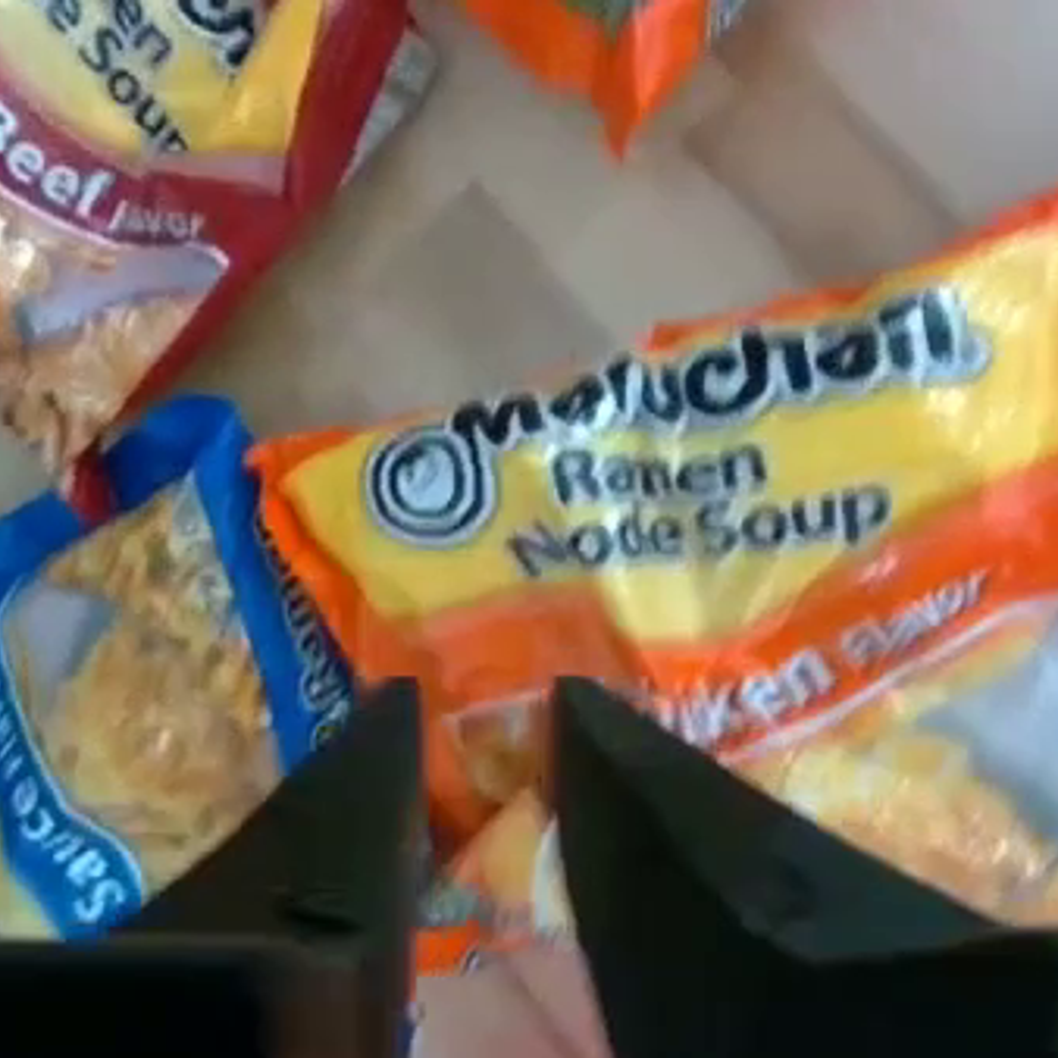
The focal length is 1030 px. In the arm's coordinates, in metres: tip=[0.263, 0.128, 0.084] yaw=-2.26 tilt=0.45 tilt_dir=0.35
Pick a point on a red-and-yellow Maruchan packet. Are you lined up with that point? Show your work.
Red-and-yellow Maruchan packet: pixel (824, 527)
Going straight down, the gripper lands at: (611, 644)
Gap right in the image ~ 0.030 m
Gap up in the image ~ 0.019 m
Image right, in the arm's axes = (cos(yaw), sin(yaw)) = (cos(-2.26), sin(-2.26)) = (-0.636, -0.772)
Image up, in the arm's axes = (-sin(yaw), cos(yaw)) = (0.772, -0.636)
Move = gap right * image right + gap up * image up = 0.030 * (-0.636, -0.772) + 0.019 * (0.772, -0.636) = (-0.004, -0.035) m
Goal = tip + move = (0.263, 0.128) + (-0.004, -0.035) = (0.259, 0.093) m
Length of the move = sqrt((-0.004)**2 + (-0.035)**2) = 0.035 m
Lined up (within 0.02 m)? 0.035 >= 0.02, so no
